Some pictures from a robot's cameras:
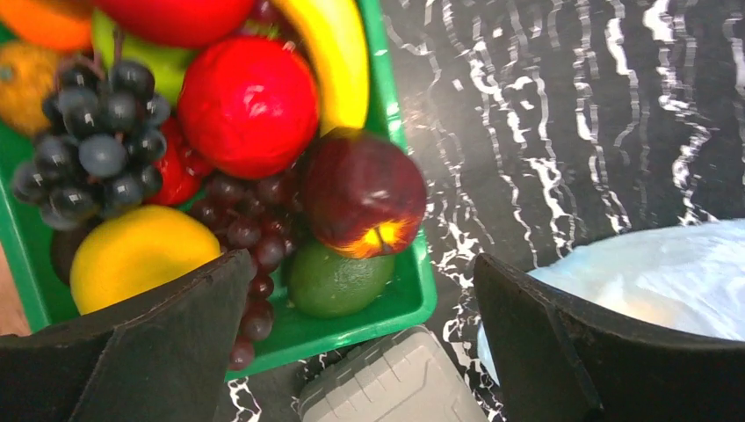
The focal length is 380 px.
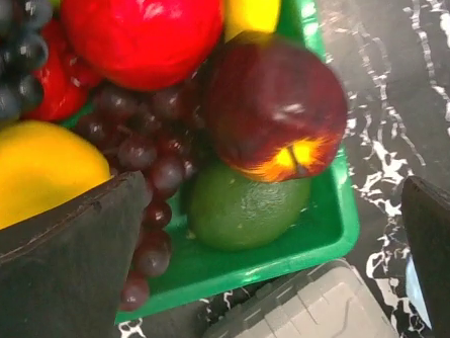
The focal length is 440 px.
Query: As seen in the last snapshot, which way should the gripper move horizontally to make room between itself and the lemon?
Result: right
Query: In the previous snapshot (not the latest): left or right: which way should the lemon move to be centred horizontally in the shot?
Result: right
